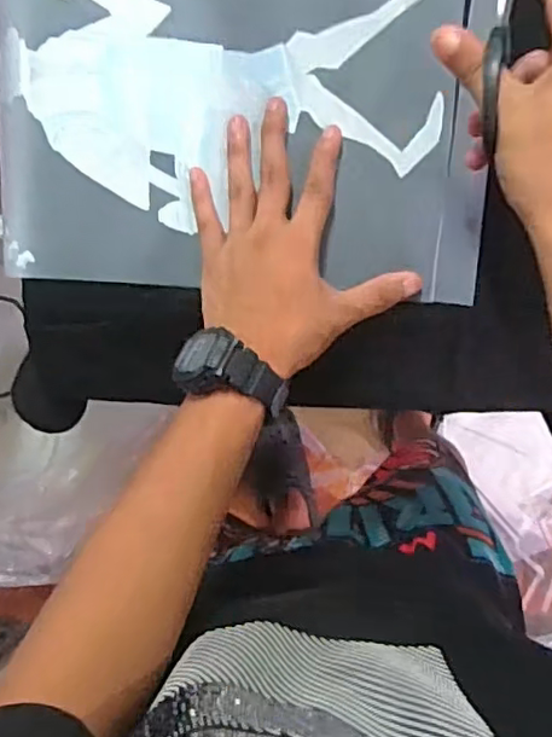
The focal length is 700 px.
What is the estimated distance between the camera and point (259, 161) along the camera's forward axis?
0.47 m

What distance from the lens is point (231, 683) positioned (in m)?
0.34

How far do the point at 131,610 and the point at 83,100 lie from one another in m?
0.33

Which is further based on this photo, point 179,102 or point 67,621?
point 179,102

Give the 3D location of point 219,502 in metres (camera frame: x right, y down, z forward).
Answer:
(-0.031, 0.075, 0.385)

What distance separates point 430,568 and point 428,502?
11.0 centimetres

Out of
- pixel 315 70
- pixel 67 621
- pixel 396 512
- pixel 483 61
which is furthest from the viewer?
pixel 396 512

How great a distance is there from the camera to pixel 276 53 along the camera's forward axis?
470mm

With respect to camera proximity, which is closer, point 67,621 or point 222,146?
point 67,621

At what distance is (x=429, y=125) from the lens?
0.47 metres

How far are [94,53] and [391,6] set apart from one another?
19.5cm

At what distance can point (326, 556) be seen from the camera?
0.61 metres

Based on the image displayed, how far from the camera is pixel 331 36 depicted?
0.47 m

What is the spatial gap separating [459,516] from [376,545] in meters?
0.09

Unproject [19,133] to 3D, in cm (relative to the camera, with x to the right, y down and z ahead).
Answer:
(-17.6, -16.0, 49.2)

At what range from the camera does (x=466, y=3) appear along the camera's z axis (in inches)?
18.27

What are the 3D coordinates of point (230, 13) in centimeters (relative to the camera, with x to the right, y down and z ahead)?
(-3.0, -22.7, 46.7)

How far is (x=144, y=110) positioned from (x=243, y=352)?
186 millimetres

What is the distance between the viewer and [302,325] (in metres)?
0.44

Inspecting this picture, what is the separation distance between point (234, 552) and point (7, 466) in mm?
332

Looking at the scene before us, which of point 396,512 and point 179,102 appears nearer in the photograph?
point 179,102

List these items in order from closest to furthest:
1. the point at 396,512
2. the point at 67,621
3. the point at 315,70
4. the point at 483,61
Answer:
the point at 67,621 < the point at 483,61 < the point at 315,70 < the point at 396,512

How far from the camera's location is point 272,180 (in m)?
0.46
